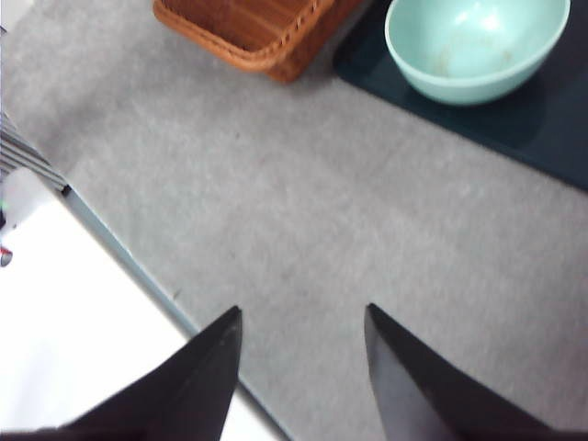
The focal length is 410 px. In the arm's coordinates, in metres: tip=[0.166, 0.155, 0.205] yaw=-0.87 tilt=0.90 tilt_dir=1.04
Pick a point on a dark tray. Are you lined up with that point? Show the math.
Dark tray: pixel (537, 124)
Spot straight below the gripper: (404, 379)
Offset right in the image ≈ 0.115 m
Offset up in the image ≈ 0.172 m
Image right, in the arm's axes = (cos(yaw), sin(yaw)) = (cos(-0.87), sin(-0.87)) = (0.645, -0.764)
Image up, in the arm's axes = (-sin(yaw), cos(yaw)) = (0.764, 0.645)
Move = offset right * image right + offset up * image up = 0.115 * (0.645, -0.764) + 0.172 * (0.764, 0.645) = (0.206, 0.023) m
New position = tip + move = (0.166, 0.155) + (0.206, 0.023) = (0.372, 0.178) m
Distance to move = sqrt(0.206^2 + 0.023^2) = 0.207 m
Lined up (within 0.02 m)? 0.207 >= 0.02, so no
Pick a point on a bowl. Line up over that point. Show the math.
Bowl: pixel (464, 52)
Spot straight below the gripper: (404, 379)
Offset right in the image ≈ 0.077 m
Offset up in the image ≈ 0.252 m
Image right, in the arm's axes = (cos(yaw), sin(yaw)) = (cos(-0.87), sin(-0.87)) = (0.645, -0.764)
Image up, in the arm's axes = (-sin(yaw), cos(yaw)) = (0.764, 0.645)
Move = offset right * image right + offset up * image up = 0.077 * (0.645, -0.764) + 0.252 * (0.764, 0.645) = (0.242, 0.104) m
New position = tip + move = (0.166, 0.155) + (0.242, 0.104) = (0.408, 0.259) m
Distance to move = sqrt(0.242^2 + 0.104^2) = 0.263 m
Already lined up (within 0.02 m)? 0.263 >= 0.02, so no
